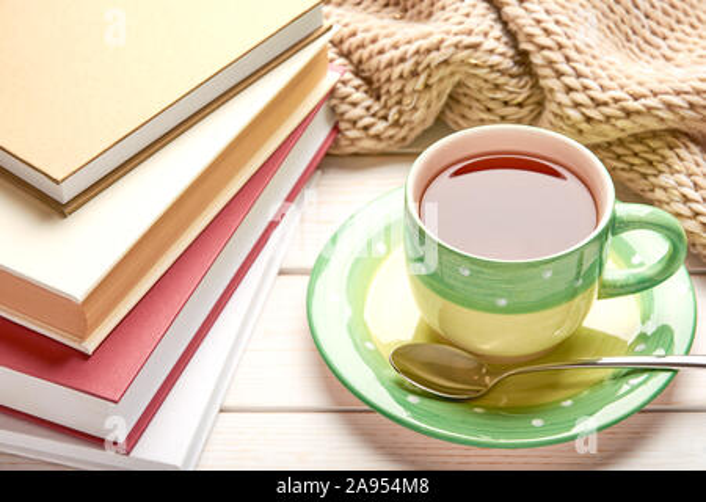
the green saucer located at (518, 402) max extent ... 14.9 centimetres
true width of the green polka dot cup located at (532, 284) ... 8.9 centimetres
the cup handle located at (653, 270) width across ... 2.9 centimetres
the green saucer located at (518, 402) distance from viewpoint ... 48.7 centimetres
